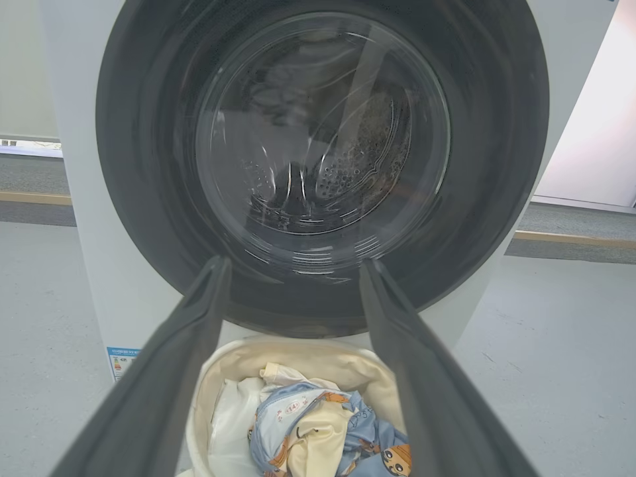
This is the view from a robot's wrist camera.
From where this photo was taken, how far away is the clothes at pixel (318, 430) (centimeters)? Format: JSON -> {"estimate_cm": 39.9}
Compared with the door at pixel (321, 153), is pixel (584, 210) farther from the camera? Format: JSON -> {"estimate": true}
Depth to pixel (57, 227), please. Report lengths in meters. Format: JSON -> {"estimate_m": 1.043}
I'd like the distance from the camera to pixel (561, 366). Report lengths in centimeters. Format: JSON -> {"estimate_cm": 84.3}
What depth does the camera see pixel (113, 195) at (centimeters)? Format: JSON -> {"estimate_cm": 35.1}
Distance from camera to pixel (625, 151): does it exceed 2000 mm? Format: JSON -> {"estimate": false}
